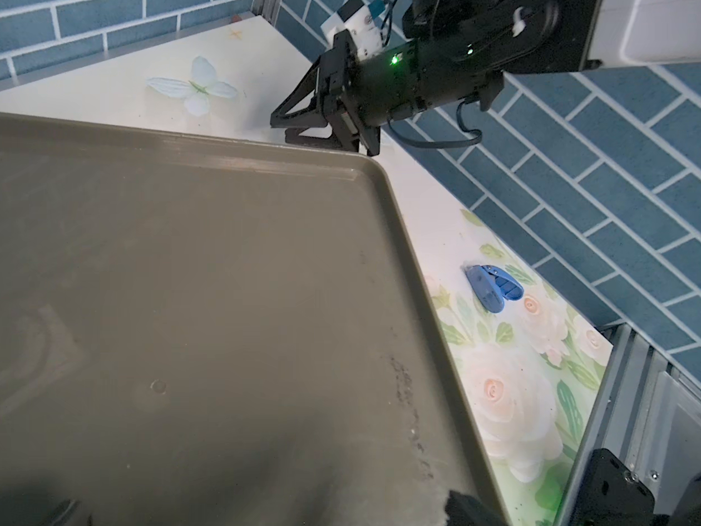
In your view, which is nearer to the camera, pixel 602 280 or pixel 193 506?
pixel 193 506

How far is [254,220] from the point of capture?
155 millimetres

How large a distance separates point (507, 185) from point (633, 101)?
151 millimetres

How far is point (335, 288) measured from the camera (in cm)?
15.6

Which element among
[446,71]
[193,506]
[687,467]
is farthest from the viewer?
[687,467]

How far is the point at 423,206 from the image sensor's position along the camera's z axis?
55.8 cm

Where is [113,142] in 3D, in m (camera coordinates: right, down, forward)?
(-0.096, -0.046, 0.138)

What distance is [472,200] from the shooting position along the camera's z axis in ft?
2.165

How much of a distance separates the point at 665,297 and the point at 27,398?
27.69 inches

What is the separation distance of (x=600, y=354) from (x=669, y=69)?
31.3 centimetres

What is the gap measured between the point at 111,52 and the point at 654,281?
2.525 feet

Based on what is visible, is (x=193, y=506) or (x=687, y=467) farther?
(x=687, y=467)

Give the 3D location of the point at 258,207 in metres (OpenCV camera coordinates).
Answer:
(-0.041, -0.022, 0.158)

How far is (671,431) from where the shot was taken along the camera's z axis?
56.1 cm

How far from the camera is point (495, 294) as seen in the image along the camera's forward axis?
0.502 m

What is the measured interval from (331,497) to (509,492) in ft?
1.171

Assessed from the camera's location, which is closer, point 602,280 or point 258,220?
point 258,220

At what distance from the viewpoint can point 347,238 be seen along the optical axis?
0.564ft

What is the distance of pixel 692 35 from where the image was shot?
256 millimetres

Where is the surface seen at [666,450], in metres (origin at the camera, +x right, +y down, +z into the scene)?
(0.374, 0.216, 0.538)

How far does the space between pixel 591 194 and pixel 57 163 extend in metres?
0.614

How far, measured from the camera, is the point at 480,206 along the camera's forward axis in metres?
0.657

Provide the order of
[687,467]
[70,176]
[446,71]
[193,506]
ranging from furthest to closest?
1. [687,467]
2. [446,71]
3. [70,176]
4. [193,506]
